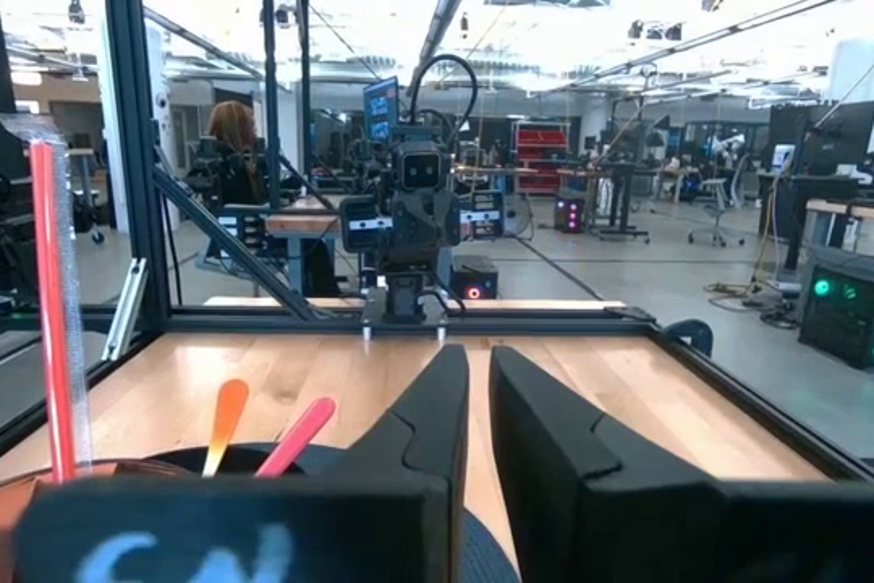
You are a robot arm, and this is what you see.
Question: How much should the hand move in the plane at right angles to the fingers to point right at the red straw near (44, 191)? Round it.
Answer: Left: 12 cm; up: 3 cm

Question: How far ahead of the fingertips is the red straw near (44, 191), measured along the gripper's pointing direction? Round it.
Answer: 5 cm

